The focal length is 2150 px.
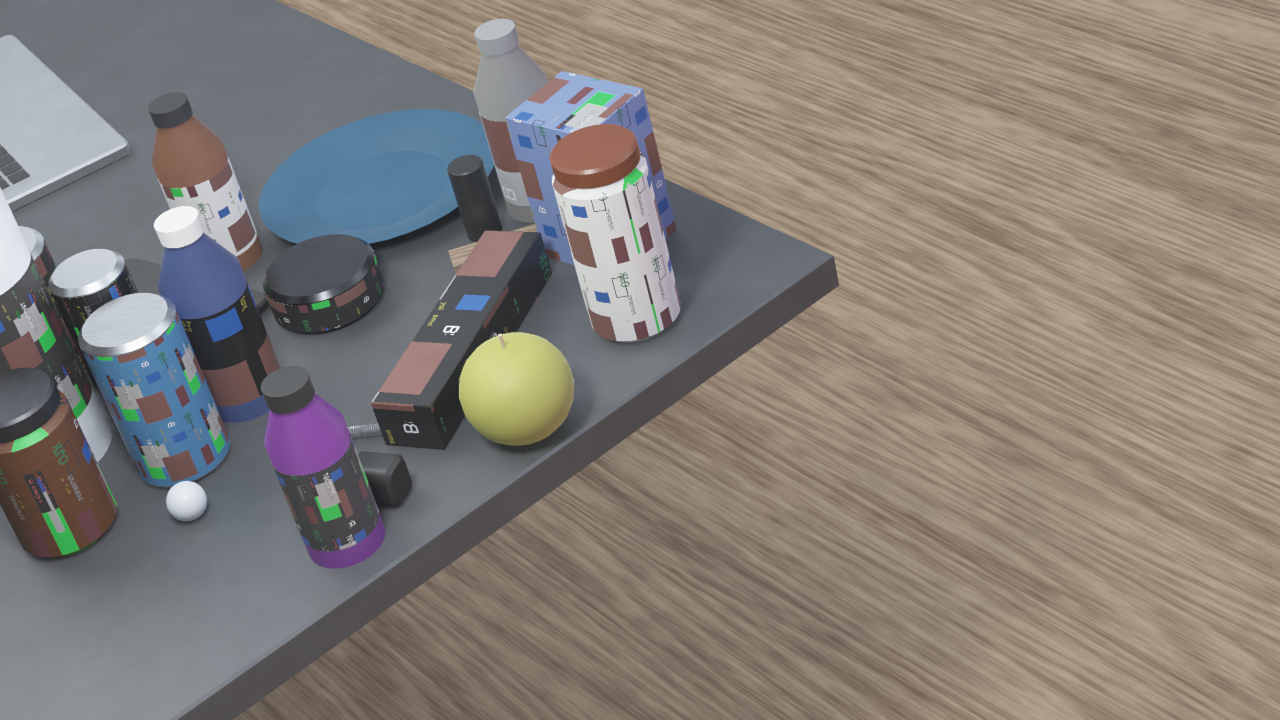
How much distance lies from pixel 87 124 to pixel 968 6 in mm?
1564

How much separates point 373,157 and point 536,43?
60.96 inches

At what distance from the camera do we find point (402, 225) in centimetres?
164.1

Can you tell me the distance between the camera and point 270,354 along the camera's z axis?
4.913ft

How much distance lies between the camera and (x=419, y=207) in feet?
5.482

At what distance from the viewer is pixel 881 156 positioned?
2.819m

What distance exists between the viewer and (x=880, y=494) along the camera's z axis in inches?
90.55

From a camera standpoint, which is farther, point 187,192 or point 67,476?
point 187,192

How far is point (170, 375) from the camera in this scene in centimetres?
140.7

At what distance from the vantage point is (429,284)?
5.217ft

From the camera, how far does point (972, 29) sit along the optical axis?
9.935 ft

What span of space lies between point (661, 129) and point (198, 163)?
144.6 cm

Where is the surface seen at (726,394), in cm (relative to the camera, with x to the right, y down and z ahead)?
(10.0, 4.0, 249.0)

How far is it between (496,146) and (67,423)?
1.284 ft

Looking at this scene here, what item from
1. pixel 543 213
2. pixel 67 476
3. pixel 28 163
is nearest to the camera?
pixel 67 476

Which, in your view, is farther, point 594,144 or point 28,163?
point 28,163

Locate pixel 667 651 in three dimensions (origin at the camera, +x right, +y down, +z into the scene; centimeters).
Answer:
(2.8, 29.6, 218.0)

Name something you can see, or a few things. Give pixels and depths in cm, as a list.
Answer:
- jar (614, 232): 141.9 cm
